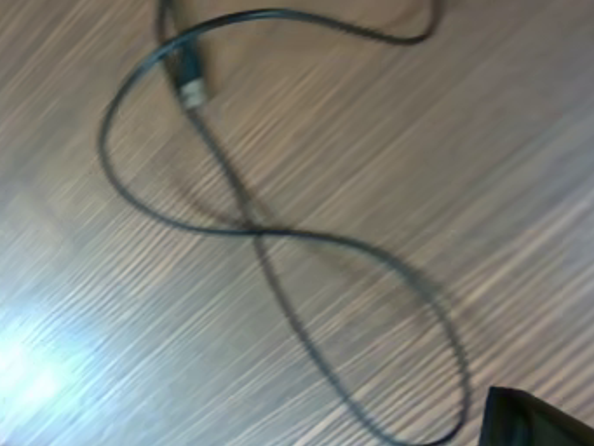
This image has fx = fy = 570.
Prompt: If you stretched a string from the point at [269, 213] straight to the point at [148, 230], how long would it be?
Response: 6.9 cm

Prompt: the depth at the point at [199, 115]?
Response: 30.2 cm

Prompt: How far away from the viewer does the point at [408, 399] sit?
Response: 31.9 cm

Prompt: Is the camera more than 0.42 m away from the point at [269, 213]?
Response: No

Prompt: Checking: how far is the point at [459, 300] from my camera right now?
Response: 30.9 cm

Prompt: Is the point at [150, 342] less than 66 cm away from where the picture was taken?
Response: Yes

